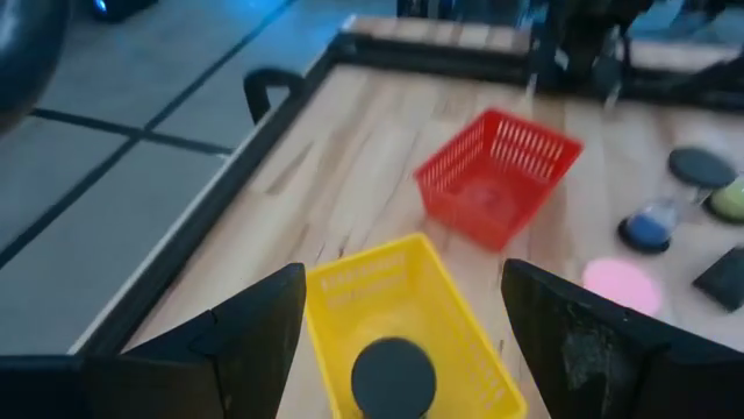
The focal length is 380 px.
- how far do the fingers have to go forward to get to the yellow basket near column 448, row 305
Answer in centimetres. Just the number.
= 16
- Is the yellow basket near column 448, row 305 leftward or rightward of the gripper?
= right
